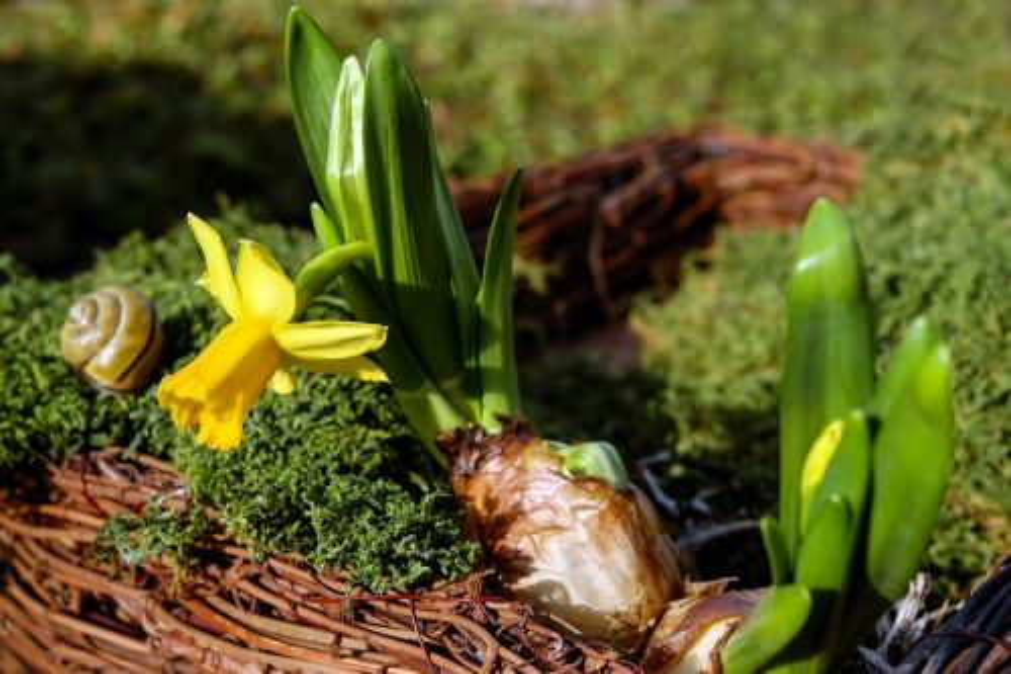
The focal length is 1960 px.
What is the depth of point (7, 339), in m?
0.46
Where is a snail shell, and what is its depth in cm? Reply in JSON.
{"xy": [112, 339], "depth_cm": 42.9}
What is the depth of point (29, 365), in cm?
44.3
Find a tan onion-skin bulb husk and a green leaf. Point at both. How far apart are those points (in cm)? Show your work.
Tan onion-skin bulb husk: pixel (565, 535), depth ≈ 38.0 cm
Green leaf: pixel (409, 219), depth ≈ 38.7 cm
Difference in the image plane ≈ 6.9 cm
Depth difference = 38.7 - 38.0 = 0.7 cm
Straight-line distance = sqrt(difference in the image plane^2 + depth difference^2) = sqrt(6.9^2 + 0.7^2) = 6.9 cm
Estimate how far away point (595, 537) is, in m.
0.38
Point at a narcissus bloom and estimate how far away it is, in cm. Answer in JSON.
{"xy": [257, 345], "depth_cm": 36.0}
